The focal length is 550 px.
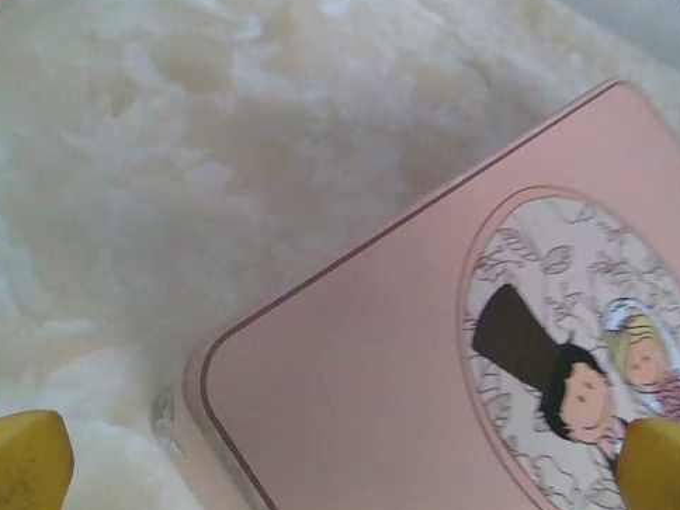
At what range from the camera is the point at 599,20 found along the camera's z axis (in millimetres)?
433

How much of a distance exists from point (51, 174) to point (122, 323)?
0.07 m

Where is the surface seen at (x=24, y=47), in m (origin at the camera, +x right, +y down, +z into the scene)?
(-0.133, -0.088, 0.229)

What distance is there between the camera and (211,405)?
127mm

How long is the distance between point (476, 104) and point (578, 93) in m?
0.10

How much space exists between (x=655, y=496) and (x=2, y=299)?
0.659 ft

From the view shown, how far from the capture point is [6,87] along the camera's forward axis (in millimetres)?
220

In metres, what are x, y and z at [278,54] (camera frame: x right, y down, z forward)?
(-0.032, -0.105, 0.284)

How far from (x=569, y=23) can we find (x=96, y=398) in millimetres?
407

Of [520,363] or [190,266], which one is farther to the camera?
[190,266]

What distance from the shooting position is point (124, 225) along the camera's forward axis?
0.22 meters

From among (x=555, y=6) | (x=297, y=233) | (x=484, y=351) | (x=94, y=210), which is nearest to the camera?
(x=484, y=351)

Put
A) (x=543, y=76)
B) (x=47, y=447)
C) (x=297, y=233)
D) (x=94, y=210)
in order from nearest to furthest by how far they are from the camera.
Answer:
(x=47, y=447), (x=94, y=210), (x=297, y=233), (x=543, y=76)

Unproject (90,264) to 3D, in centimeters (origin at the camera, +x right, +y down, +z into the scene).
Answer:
(-9.5, 0.4, 21.0)

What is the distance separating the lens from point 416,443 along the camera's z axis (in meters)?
0.14

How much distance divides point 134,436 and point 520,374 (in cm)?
13.3

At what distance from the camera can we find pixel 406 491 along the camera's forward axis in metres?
0.14

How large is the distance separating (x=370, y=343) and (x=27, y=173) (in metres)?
0.15

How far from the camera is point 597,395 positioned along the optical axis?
175 millimetres

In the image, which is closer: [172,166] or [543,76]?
[172,166]

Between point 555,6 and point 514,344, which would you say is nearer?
point 514,344

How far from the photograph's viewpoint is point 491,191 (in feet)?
0.61

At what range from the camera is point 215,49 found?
0.27 m
